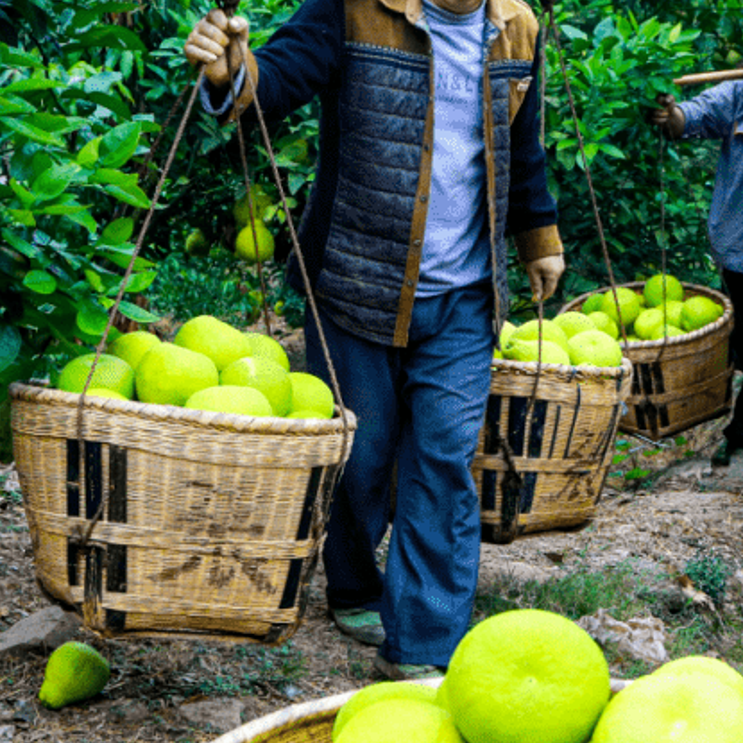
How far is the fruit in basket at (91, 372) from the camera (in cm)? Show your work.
Edge pixels: (59, 373), (133, 382)
Real size ≈ 16.0 cm
Size in pixels = √((133 − 59)² + (382 − 373)²) = 75 px
Focal length ≈ 1380 px
Distance = focal length × real size / size in pixels = 1380 × 16.0 / 75 = 294.4 cm
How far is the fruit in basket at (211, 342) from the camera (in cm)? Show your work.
Edge pixels: (187, 321), (244, 357)
Real size ≈ 15.9 cm
Size in pixels = √((244 − 187)² + (357 − 321)²) = 67 px
Distance = focal length × real size / size in pixels = 1380 × 15.9 / 67 = 327.5 cm
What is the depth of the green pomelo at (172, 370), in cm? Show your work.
Edge pixels: (135, 374), (218, 374)
Real size ≈ 18.1 cm
Size in pixels = 218 − 135 = 83 px
Distance = focal length × real size / size in pixels = 1380 × 18.1 / 83 = 300.9 cm
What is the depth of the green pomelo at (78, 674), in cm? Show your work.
Edge pixels: (44, 674), (110, 673)
Real size ≈ 16.6 cm
Size in pixels = √((110 − 44)² + (674 − 673)²) = 66 px
Distance = focal length × real size / size in pixels = 1380 × 16.6 / 66 = 347.1 cm
